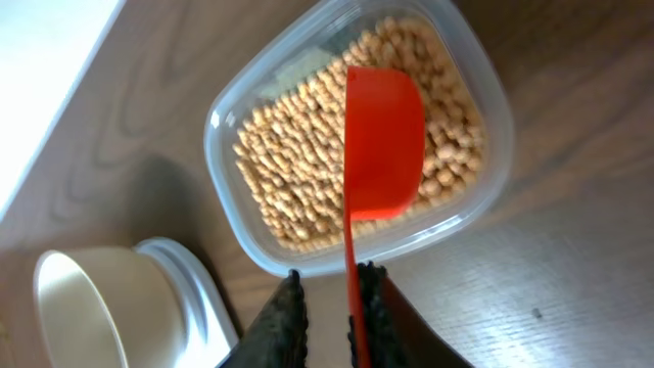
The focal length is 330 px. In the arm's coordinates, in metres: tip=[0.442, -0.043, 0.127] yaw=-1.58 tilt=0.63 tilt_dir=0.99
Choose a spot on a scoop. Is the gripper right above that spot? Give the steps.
Scoop: at (384, 110)
Where the gripper would land: (401, 245)
Error right in the image ≈ -0.003 m
Error up in the image ≈ 0.059 m
Image right, in the arm's axes = (cos(yaw), sin(yaw)) = (cos(-1.58), sin(-1.58)) = (-0.009, -1.000)
Image up, in the arm's axes = (-sin(yaw), cos(yaw)) = (1.000, -0.009)
Move = error right * image right + error up * image up = -0.003 * (-0.009, -1.000) + 0.059 * (1.000, -0.009) = (0.059, 0.002) m
New position = tip + move = (0.442, -0.043) + (0.059, 0.002) = (0.501, -0.041) m
Length of the move = sqrt(0.059^2 + 0.002^2) = 0.059 m
Lined up (within 0.02 m)? 0.059 >= 0.02, so no
